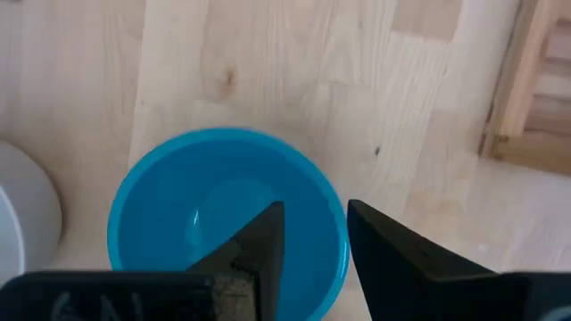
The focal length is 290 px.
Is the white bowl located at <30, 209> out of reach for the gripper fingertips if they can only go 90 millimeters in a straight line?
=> Yes.
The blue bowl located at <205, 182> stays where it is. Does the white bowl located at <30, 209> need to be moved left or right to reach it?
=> Right.
